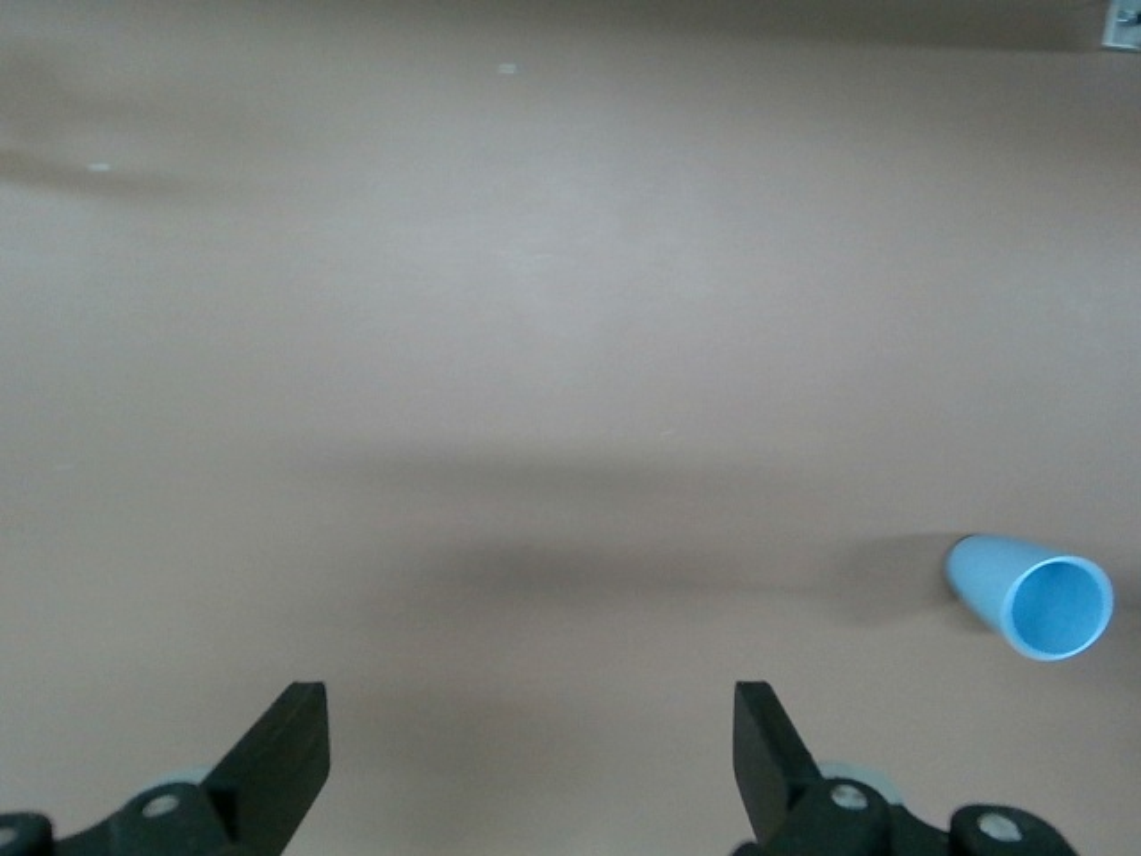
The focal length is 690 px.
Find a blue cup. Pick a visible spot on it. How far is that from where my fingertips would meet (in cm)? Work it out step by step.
Where the fingertips would meet: at (532, 697), depth ≈ 16.4 cm
Blue cup: at (1047, 598), depth ≈ 53.8 cm
Forward = object depth − fingertip depth = 53.8 − 16.4 = 37.4 cm
Right of the fingertips ≈ 38.1 cm
Down from the fingertips ≈ 6.6 cm
Distance = √(forward² + right² + down²) = √(37.4² + 38.1² + 6.6²) = 53.8 cm
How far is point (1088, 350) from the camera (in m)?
0.563
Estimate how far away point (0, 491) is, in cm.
56.5
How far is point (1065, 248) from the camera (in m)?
0.547
